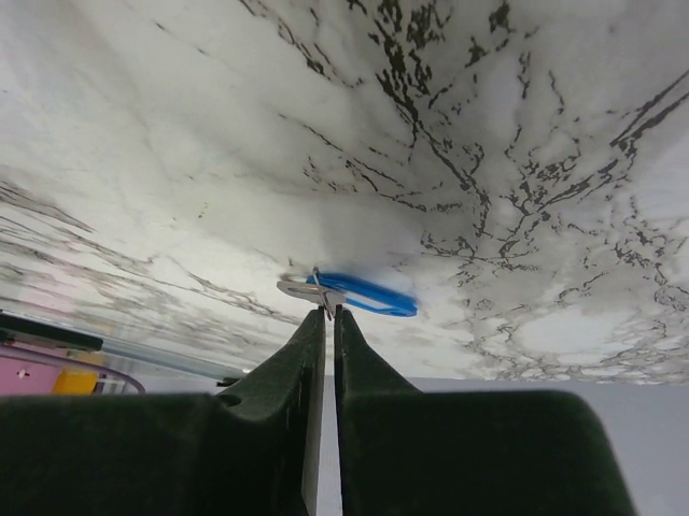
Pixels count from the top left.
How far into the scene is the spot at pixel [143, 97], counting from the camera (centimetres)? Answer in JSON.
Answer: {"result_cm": 7.4}
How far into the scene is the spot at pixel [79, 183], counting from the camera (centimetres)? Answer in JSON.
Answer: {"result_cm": 10.5}
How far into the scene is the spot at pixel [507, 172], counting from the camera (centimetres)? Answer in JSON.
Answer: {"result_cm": 8.3}
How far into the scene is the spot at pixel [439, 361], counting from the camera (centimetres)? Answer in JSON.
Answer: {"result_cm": 28.7}
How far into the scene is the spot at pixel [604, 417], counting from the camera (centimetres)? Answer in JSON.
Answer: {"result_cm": 31.8}
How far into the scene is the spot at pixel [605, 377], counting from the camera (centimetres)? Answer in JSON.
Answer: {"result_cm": 28.1}
